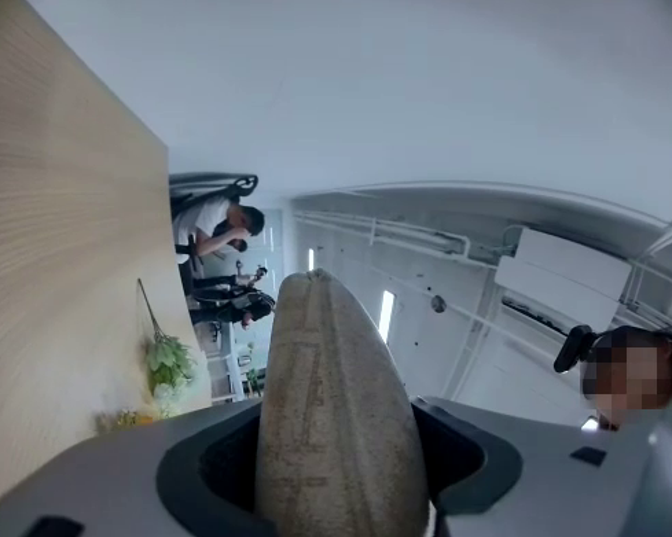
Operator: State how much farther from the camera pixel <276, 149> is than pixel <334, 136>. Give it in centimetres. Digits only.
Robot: 15.0
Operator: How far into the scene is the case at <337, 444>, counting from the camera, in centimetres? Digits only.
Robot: 5.5
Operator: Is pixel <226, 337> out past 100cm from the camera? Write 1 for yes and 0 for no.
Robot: 1
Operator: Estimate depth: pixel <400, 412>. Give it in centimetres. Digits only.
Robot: 6.6
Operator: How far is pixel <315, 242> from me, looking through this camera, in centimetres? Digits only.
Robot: 528.5
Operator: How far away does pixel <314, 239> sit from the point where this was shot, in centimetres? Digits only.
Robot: 530.3
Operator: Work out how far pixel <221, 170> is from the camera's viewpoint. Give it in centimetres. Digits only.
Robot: 120.8
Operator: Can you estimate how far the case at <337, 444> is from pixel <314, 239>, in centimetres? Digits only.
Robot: 533.9
